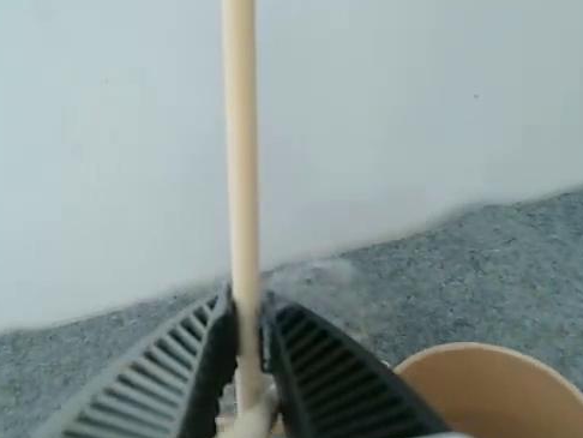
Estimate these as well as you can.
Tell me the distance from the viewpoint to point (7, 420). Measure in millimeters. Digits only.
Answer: 353
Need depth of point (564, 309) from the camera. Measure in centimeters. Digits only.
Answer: 40.8
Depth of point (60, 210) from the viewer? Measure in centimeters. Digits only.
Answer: 36.7
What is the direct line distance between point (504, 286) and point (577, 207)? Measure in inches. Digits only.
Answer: 4.2
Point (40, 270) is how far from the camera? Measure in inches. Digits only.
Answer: 15.5
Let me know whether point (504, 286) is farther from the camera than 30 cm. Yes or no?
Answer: yes
